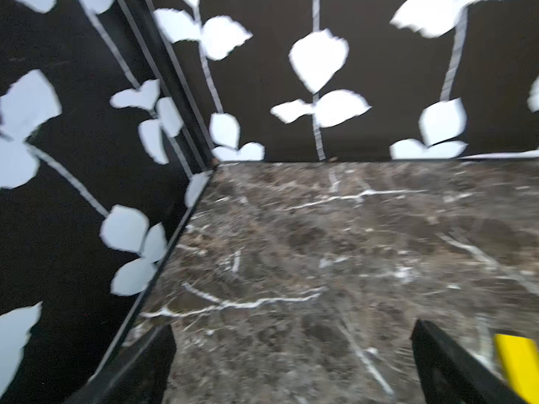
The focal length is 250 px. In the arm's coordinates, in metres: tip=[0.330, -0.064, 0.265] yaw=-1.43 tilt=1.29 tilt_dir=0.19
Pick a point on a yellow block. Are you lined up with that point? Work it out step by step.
Yellow block: pixel (521, 371)
Spot straight below the gripper: below the picture
Error right in the picture ≈ 0.210 m
Error up in the picture ≈ 0.032 m
Picture right, in the arm's axes = (cos(yaw), sin(yaw)) = (cos(-1.43), sin(-1.43)) = (0.140, -0.990)
Picture up, in the arm's axes = (-sin(yaw), cos(yaw)) = (0.990, 0.140)
Move = error right × picture right + error up × picture up = 0.210 × (0.140, -0.990) + 0.032 × (0.990, 0.140) = (0.061, -0.203) m
Target = tip + move = (0.330, -0.064) + (0.061, -0.203) = (0.391, -0.267) m
Length of the move = √(0.061² + (-0.203)²) = 0.212 m
Lined up (within 0.02 m)? 0.212 ≥ 0.02, so no
